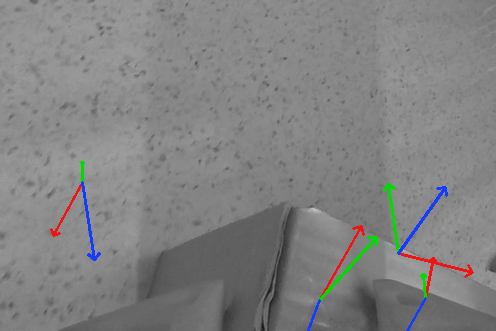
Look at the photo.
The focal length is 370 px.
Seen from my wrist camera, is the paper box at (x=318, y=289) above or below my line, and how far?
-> 0.3 inches up
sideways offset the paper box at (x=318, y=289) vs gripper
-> 0.2 inches right
